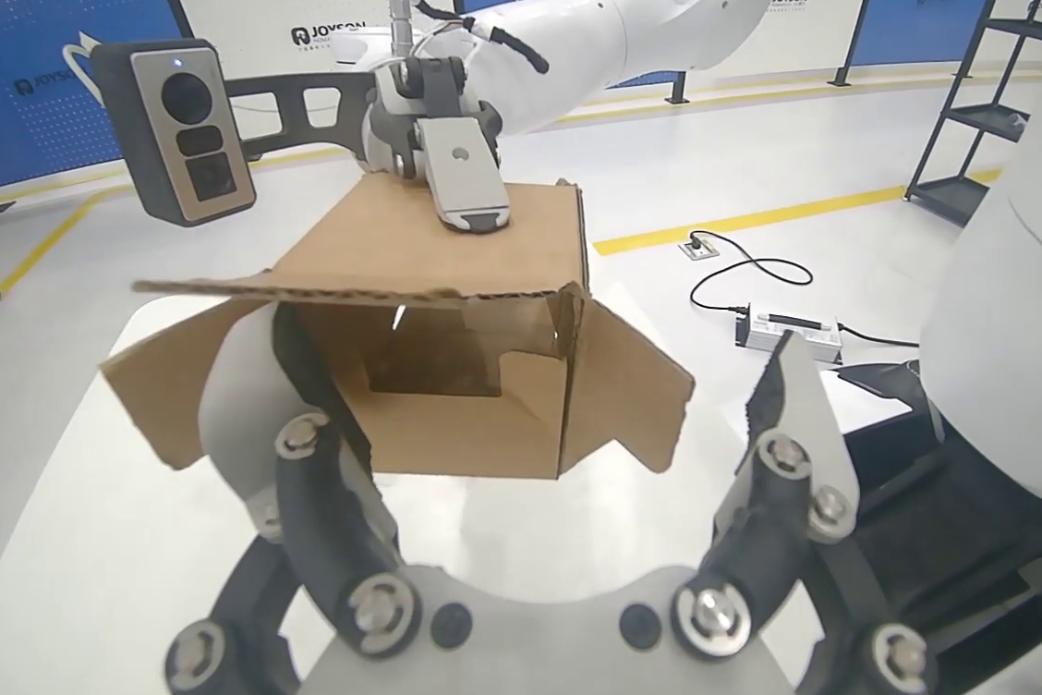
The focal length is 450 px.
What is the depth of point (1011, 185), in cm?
27.5
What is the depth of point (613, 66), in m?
0.34
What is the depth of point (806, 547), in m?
0.07
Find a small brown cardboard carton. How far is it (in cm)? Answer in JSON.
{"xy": [383, 298], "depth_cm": 9.7}
